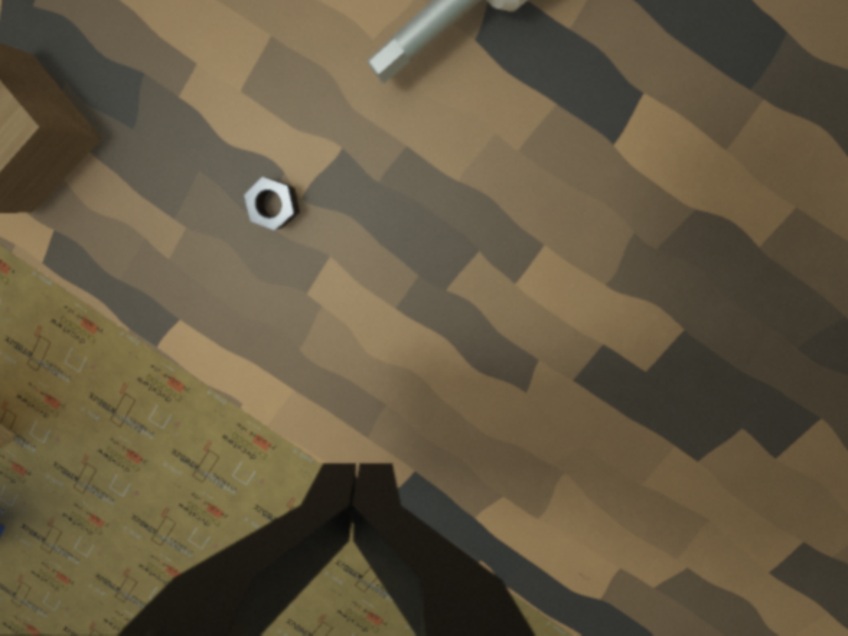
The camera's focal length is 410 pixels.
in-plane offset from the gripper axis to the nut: Left: 39 millimeters; up: 79 millimeters.
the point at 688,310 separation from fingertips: 125 millimeters.
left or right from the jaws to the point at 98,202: Left.
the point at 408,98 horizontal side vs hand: Right.
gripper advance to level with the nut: 41 millimeters.
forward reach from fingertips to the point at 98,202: 53 millimeters.
